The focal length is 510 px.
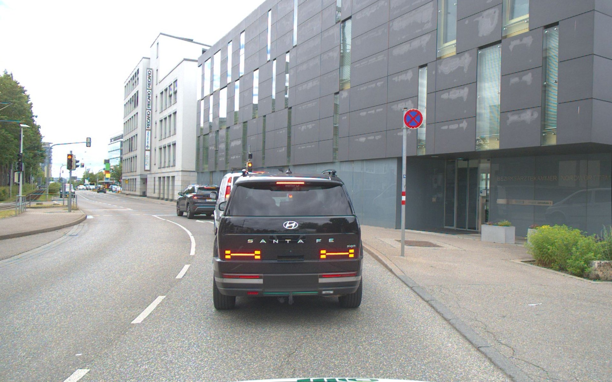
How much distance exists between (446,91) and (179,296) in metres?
13.4

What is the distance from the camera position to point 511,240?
616 inches

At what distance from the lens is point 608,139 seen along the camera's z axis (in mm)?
13503

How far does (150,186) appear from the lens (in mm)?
72275

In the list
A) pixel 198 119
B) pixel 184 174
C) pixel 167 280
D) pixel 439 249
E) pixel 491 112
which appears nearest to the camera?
pixel 167 280

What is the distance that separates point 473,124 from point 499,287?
9.73 meters

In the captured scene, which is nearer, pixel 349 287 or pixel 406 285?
pixel 349 287

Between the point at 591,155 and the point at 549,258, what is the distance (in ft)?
24.7

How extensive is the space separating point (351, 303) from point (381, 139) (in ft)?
51.2

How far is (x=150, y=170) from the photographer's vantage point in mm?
71554

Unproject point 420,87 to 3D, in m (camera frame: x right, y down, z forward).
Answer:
(4.13, -3.60, 19.39)

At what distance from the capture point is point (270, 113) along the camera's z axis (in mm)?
32647

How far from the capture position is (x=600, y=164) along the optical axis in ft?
53.5

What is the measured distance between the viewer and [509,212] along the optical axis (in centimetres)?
1912

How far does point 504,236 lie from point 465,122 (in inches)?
151

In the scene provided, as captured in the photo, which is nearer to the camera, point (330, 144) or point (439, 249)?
point (439, 249)

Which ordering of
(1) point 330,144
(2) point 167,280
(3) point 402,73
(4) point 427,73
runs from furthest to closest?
(1) point 330,144
(3) point 402,73
(4) point 427,73
(2) point 167,280

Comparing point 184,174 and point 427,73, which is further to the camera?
point 184,174

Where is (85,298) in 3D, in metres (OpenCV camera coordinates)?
(-3.21, 1.49, 7.31)

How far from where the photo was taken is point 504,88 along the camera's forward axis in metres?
15.7

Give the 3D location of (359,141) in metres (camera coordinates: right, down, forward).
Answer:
(2.17, -1.97, 23.02)

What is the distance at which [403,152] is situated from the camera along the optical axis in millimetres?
20118

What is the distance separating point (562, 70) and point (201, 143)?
1482 inches
